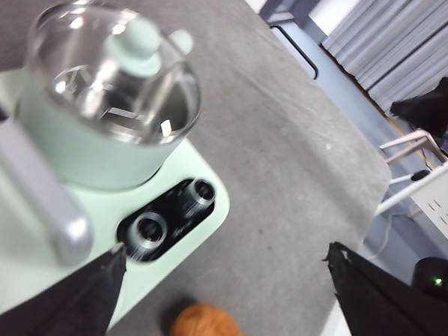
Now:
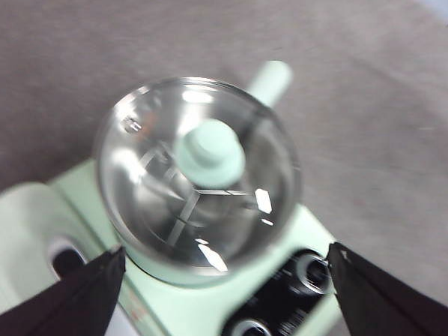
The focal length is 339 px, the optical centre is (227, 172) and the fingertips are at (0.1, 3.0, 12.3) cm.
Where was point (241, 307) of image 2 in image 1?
[138, 209]
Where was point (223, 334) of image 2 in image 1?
[122, 227]
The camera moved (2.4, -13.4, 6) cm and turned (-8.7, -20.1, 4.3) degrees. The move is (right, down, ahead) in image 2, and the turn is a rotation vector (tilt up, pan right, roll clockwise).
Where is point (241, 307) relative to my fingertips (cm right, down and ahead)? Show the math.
In image 1: (138, 209)
Lens distortion: small
Corrected for the turn = (138, 209) rotated by (8.7, 20.1, -4.3) degrees = (260, 159)
Disparity in y = 159 - 307 = -148 px
Pixels from centre = 159 - 172 = -13 px
Depth = (focal length * move down - pixels from centre * move ahead) / disparity = (339 * (-13.4) - (-13) * 6) / (-148) = (-4542.6 - (-78)) / (-148) = -4464.6 / (-148) = 30.2 cm
Right of the camera: about 1.3 cm
Down from the camera: about 11.8 cm
Offset = (right, down, depth) - fingertips = (1.3, 11.8, 30.2) - (0.1, 3.0, 12.3) = (1.2, 8.8, 17.9) cm
Would the fingertips close on that exact spot? no
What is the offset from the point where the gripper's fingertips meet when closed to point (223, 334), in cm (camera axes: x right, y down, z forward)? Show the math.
In image 1: (122, 227)
Lens distortion: small
Corrected for the turn = (122, 227) rotated by (8.7, 20.1, -4.3) degrees = (247, 176)
Disparity in y = 176 - 334 = -158 px
Pixels from centre = 176 - 172 = 4 px
Depth = (focal length * move down - pixels from centre * move ahead) / disparity = (339 * (-13.4) - 4 * 6) / (-158) = (-4542.6 - 24) / (-158) = -4566.6 / (-158) = 28.9 cm
Right of the camera = (x - centre x) * depth / focal length = (223 - 227) * 28.9 / 339 = -0.3 cm
Down from the camera = (y - centre y) * depth / focal length = (334 - 172) * 28.9 / 339 = 13.8 cm
Offset = (right, down, depth) - fingertips = (-0.3, 13.8, 28.9) - (0.1, 3.0, 12.3) = (-0.4, 10.8, 16.6) cm
Would the fingertips close on that exact spot? no
